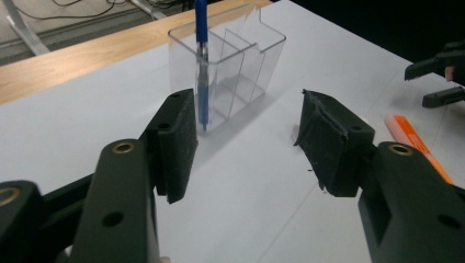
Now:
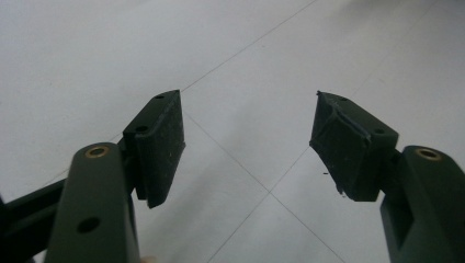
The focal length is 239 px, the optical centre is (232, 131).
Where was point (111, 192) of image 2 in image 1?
on the gripper
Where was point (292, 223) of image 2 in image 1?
out of view
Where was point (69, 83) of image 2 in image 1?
out of view
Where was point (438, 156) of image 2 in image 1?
on the gripper
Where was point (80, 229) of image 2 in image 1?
on the gripper
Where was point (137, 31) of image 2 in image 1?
[179, 220]
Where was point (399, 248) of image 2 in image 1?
on the gripper
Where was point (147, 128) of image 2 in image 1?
on the gripper
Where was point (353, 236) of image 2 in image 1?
out of view
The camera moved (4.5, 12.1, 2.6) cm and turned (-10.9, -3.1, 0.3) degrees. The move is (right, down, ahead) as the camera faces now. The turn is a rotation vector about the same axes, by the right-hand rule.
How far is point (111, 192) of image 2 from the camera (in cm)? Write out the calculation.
Match in image 1: it moves with the camera, so can't triangulate
Depth by eye ≈ 6.2 cm
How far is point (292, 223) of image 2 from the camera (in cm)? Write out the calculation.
Match in image 1: out of view, so can't triangulate
Depth by eye ≈ 13.9 cm
